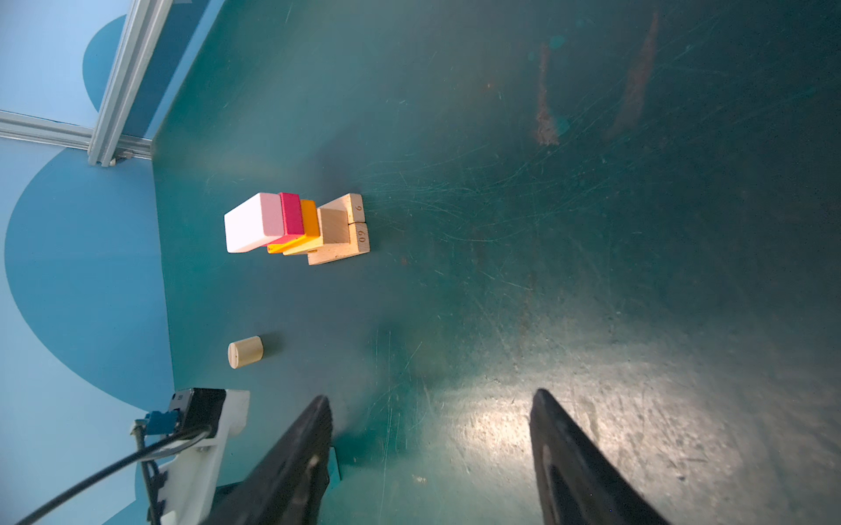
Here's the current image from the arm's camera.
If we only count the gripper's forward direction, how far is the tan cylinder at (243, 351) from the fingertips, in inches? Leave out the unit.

8.2

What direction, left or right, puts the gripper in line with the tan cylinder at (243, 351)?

left

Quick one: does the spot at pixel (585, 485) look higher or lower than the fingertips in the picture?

lower

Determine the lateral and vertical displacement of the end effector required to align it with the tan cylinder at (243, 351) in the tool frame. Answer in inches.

8.6 to the left, then 7.5 down

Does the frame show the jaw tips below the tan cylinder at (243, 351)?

yes

